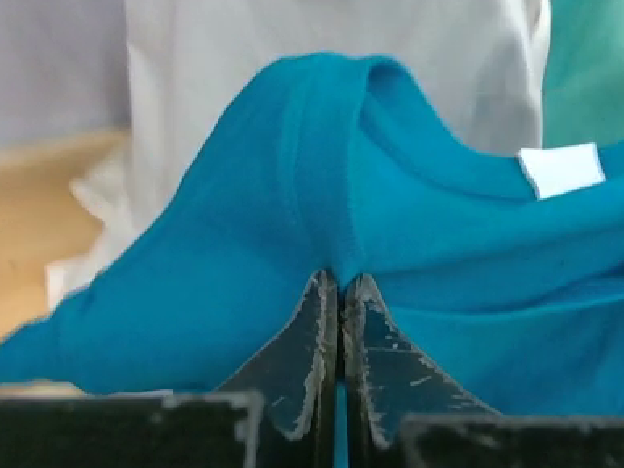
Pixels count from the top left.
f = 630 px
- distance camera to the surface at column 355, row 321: 111 millimeters
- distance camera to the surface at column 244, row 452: 36 millimeters
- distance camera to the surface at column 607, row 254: 196 millimeters
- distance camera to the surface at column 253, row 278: 181 millimeters
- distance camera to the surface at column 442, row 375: 88 millimeters
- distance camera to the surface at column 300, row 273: 172 millimeters
